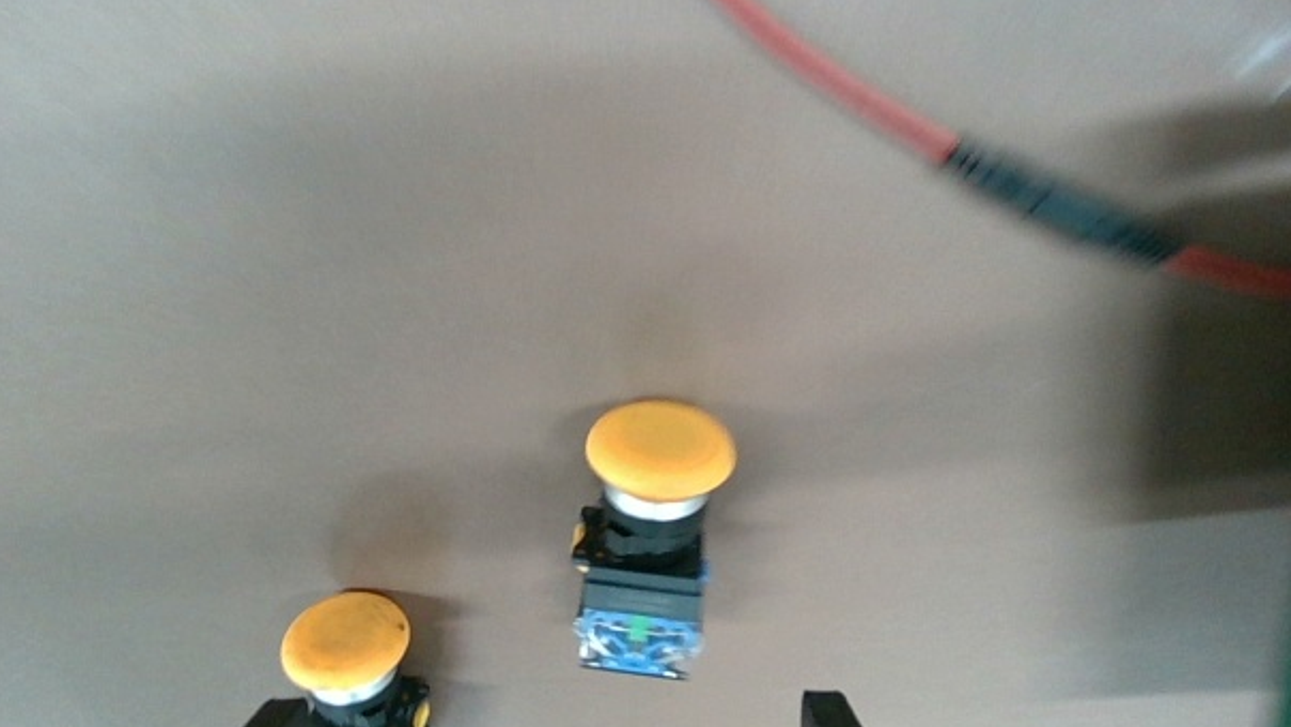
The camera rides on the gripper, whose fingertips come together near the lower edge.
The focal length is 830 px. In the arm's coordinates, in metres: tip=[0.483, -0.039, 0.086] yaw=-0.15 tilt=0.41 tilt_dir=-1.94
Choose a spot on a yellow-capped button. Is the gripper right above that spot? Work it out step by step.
Yellow-capped button: at (661, 450)
Going straight down, the gripper lands at: (597, 511)
Offset right in the picture ≈ 0.018 m
Offset up in the picture ≈ 0.018 m
Picture right, in the arm's axes = (cos(yaw), sin(yaw)) = (cos(-0.15), sin(-0.15)) = (0.989, -0.149)
Picture up, in the arm's axes = (-sin(yaw), cos(yaw)) = (0.149, 0.989)
Move = offset right × picture right + offset up × picture up = 0.018 × (0.989, -0.149) + 0.018 × (0.149, 0.989) = (0.020, 0.015) m
Goal = tip + move = (0.483, -0.039) + (0.020, 0.015) = (0.503, -0.024) m
Distance to move = √(0.020² + 0.015²) = 0.025 m
Lined up (within 0.02 m)? 0.025 ≥ 0.02, so no
